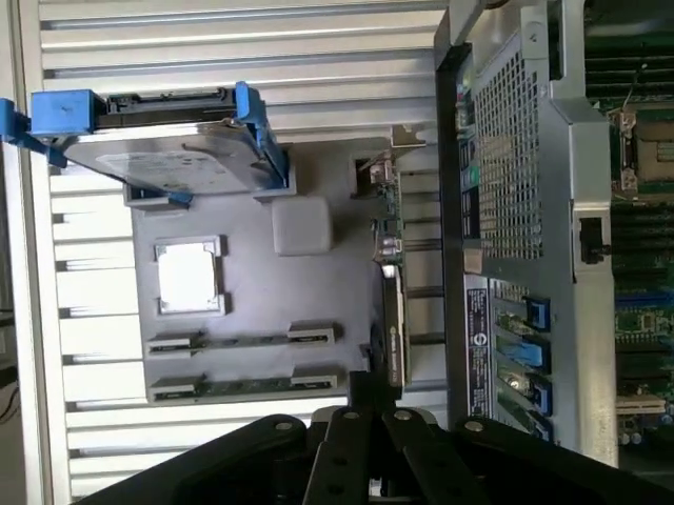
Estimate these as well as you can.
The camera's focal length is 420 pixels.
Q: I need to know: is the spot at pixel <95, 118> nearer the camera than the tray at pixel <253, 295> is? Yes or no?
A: yes
